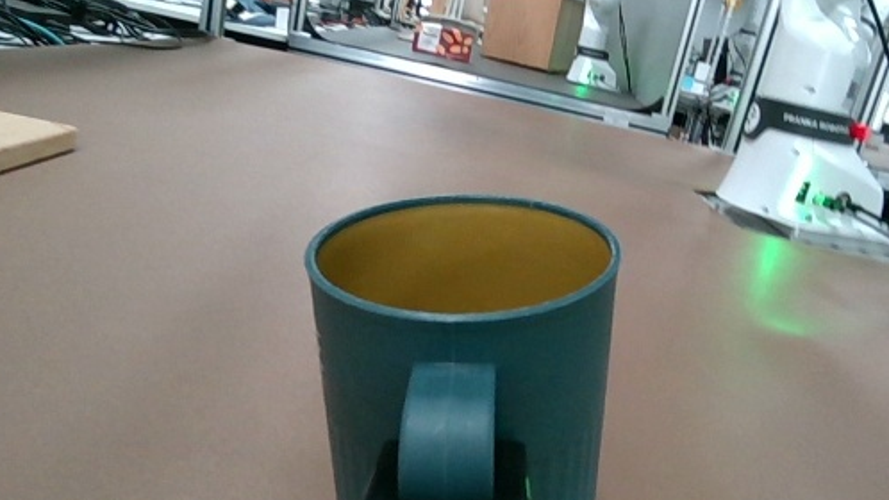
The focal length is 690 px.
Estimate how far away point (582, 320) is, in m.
0.147
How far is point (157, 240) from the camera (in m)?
0.410
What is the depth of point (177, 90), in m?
0.873
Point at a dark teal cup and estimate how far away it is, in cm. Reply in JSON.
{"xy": [493, 350], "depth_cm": 13.8}
